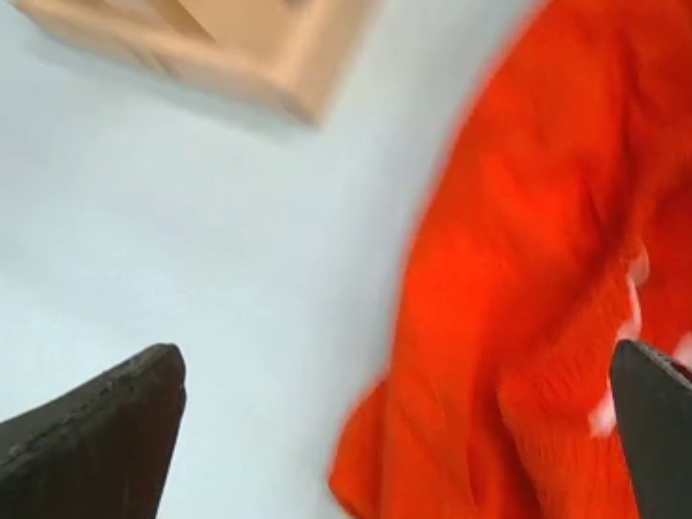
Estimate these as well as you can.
- At what distance from the camera does pixel (52, 258) appear (cm)?
- 52.0cm.
- Give me the depth of pixel (54, 80). (Unit: cm)
- 56.3cm.
- Compute the depth of pixel (93, 281) in camera coordinates. (Unit: cm)
- 50.4cm.
- i need the depth for pixel (524, 311)
(Unit: cm)
- 36.1cm.
- Depth reading at pixel (230, 203) (cm)?
- 48.5cm.
- If I'm looking through this camera, how far away is pixel (569, 455) (cm)?
- 29.7cm.
